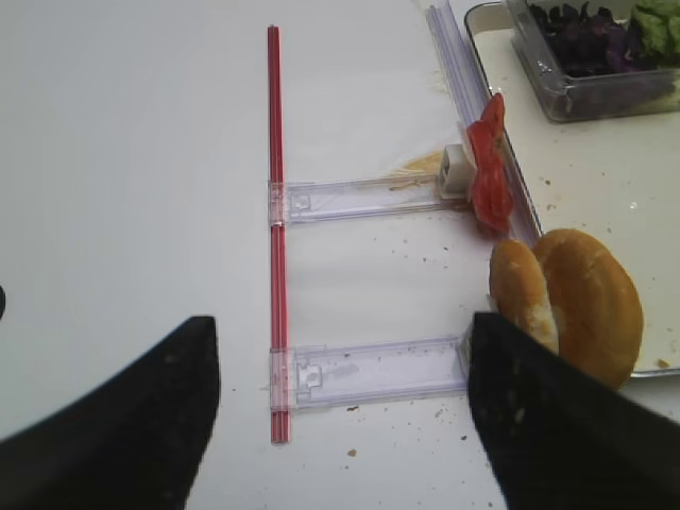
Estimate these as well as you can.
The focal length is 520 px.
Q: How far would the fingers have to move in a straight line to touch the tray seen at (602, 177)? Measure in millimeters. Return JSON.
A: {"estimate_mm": 358}
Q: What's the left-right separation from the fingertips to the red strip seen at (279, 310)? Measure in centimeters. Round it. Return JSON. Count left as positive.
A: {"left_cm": 4}
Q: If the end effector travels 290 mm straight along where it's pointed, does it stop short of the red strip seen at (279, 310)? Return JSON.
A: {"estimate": false}
